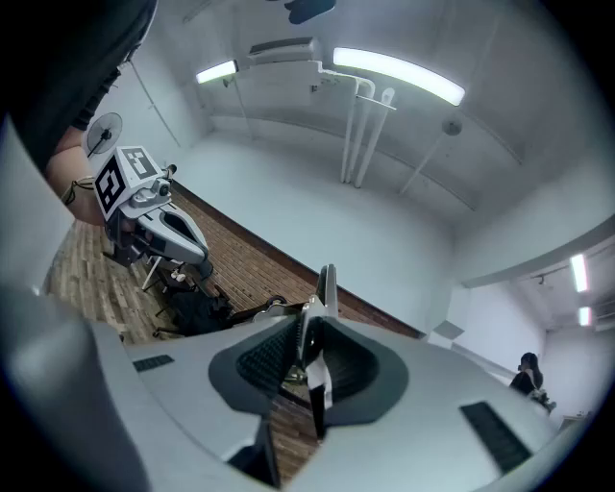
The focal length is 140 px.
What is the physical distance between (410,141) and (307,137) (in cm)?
156.9

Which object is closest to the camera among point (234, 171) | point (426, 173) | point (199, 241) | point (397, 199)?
point (199, 241)

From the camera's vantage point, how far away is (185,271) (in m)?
1.667

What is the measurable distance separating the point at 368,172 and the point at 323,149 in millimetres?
825

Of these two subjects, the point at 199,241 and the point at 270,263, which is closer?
the point at 199,241

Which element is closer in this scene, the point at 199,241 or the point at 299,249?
the point at 199,241

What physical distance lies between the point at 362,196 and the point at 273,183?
52.68 inches

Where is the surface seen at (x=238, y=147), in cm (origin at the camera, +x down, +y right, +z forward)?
(-204.2, -144.2, 250.6)

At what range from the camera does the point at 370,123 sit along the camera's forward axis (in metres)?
1.361

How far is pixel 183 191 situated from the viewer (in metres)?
2.336

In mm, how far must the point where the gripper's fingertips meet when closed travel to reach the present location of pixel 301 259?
1542

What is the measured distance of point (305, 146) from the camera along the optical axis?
2.257m

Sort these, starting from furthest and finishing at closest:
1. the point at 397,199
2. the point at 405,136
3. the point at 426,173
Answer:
the point at 397,199, the point at 426,173, the point at 405,136

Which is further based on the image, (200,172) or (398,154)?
(200,172)

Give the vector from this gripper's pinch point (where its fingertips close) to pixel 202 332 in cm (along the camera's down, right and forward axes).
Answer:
(70.6, -91.3, 87.4)

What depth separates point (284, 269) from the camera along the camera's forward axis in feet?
5.732

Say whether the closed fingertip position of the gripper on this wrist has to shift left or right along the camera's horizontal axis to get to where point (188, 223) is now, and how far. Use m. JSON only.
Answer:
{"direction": "left", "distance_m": 0.170}

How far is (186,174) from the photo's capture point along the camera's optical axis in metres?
2.349

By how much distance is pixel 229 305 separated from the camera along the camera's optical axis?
1487 millimetres

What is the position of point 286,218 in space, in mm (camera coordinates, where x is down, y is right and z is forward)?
(-349, -276, 1839)

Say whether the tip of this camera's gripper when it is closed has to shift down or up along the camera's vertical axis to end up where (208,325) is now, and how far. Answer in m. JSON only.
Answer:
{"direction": "down", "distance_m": 0.692}

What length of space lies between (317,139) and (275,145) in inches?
36.62

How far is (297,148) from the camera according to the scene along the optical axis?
7.784ft

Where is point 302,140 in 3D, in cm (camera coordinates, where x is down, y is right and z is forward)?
(-180.6, -10.4, 217.6)

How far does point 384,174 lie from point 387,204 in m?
0.470

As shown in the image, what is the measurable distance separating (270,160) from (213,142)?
1.967 metres

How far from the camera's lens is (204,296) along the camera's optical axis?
3.351 feet
